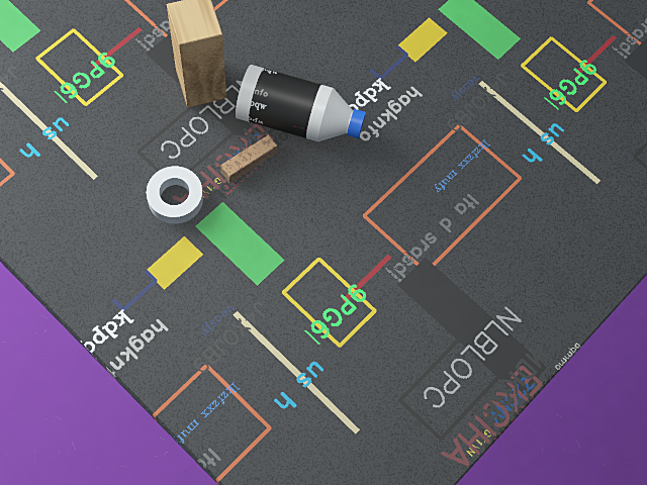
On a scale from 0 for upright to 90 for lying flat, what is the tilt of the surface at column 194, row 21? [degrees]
Around 90 deg
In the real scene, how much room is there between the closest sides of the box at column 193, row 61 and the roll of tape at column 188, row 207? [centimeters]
Around 8.1 centimeters
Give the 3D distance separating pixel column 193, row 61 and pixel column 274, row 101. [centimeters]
Around 9.6 centimeters
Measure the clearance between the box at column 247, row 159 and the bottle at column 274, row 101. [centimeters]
Around 0.8 centimeters
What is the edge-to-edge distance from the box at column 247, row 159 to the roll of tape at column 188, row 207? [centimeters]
Around 2.8 centimeters
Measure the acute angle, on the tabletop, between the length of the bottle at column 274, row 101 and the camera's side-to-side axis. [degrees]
Around 16 deg
